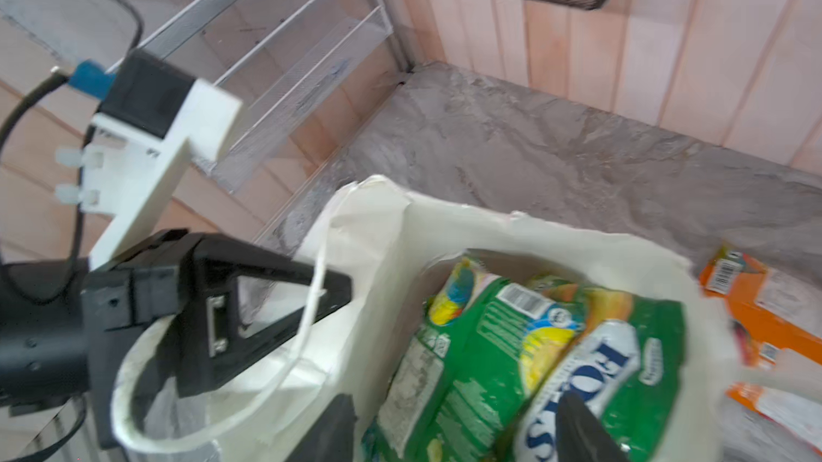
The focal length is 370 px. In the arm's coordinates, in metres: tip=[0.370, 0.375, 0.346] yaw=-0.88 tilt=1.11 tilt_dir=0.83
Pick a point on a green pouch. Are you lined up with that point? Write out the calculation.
Green pouch: pixel (522, 392)
Where the gripper would land if lowered straight down: (521, 451)
Offset right in the image ≈ 0.003 m
Offset up in the image ≈ 0.026 m
Image right, in the arm's axes = (cos(yaw), sin(yaw)) = (cos(-0.88), sin(-0.88)) = (0.637, -0.771)
Image up, in the arm's axes = (-sin(yaw), cos(yaw)) = (0.771, 0.637)
Move = offset right · image right + offset up · image up = 0.003 · (0.637, -0.771) + 0.026 · (0.771, 0.637) = (0.022, 0.014) m
Target = tip + move = (0.370, 0.375) + (0.022, 0.014) = (0.392, 0.389) m
Distance to move = √(0.022² + 0.014²) = 0.026 m
Lined up (within 0.02 m)? 0.026 ≥ 0.02, so no
